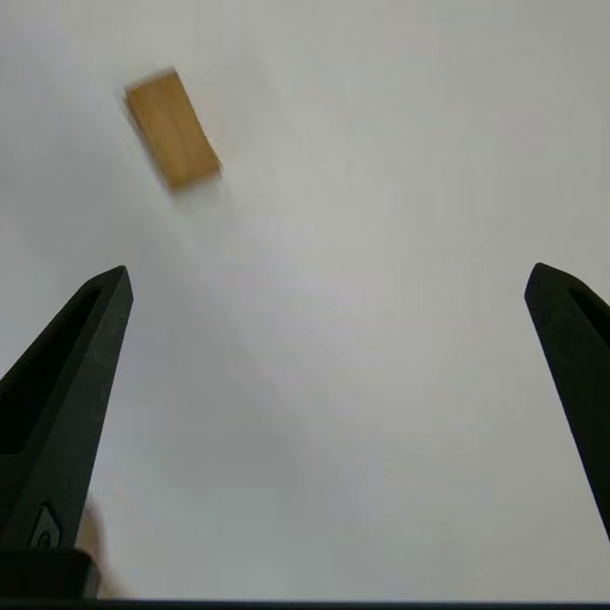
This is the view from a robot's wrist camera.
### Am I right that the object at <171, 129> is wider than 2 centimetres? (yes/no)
yes

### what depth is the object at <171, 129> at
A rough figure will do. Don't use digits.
thirty-two centimetres

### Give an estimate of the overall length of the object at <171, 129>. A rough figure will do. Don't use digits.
seven centimetres

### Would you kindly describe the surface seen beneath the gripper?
A plain, whitish-grey surface

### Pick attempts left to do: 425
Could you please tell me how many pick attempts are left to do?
425 pick attempts

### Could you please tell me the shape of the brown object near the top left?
A rectangular block

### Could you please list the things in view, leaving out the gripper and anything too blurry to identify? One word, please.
Block

